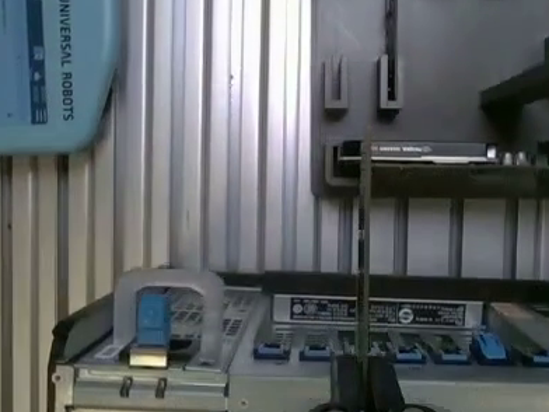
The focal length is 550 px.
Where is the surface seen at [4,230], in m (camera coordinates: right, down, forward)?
(-0.191, 0.018, 0.407)

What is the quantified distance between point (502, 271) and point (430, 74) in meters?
0.148

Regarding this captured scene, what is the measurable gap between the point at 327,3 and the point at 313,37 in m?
0.024

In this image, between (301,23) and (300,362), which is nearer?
(300,362)

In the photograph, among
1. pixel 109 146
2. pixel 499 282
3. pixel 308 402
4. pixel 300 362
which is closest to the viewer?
pixel 308 402

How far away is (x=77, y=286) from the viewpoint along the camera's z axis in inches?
15.88

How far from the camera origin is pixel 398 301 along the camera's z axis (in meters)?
0.371

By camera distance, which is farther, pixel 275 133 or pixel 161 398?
pixel 275 133

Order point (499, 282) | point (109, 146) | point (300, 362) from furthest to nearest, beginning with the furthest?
point (109, 146) → point (499, 282) → point (300, 362)

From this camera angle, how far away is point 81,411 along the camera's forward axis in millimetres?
232

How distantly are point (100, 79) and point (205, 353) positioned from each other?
202 millimetres

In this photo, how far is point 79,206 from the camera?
15.79 inches

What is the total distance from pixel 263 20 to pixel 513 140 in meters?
0.193

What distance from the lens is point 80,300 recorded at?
1.324ft

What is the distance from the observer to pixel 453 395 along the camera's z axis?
0.714 ft

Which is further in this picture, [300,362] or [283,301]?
[283,301]

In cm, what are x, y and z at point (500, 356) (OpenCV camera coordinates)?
(10.2, 6.8, 24.0)

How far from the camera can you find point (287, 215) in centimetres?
39.1

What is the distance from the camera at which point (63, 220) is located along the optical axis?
0.403 meters

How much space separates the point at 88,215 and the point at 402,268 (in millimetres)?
225

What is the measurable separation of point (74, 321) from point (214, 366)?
63 millimetres

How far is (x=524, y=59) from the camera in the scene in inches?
14.45

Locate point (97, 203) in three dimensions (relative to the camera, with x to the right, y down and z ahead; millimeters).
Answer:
(-124, -1, 400)
